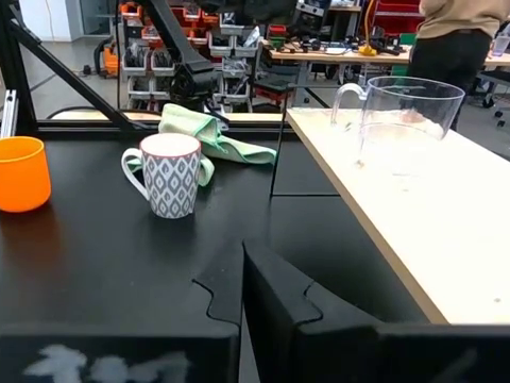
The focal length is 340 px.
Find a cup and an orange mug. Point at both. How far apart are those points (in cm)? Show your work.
Cup: at (168, 154), depth ~ 45.2 cm
Orange mug: at (24, 196), depth ~ 49.0 cm
Difference in the image plane ~ 21.7 cm
Depth difference = 49.0 - 45.2 = 3.8 cm
Straight-line distance = sqrt(difference in the image plane**2 + depth difference**2) = sqrt(21.7**2 + 3.8**2) = 22.0 cm
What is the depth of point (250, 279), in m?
0.084
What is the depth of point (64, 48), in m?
4.932
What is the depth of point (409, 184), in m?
0.313
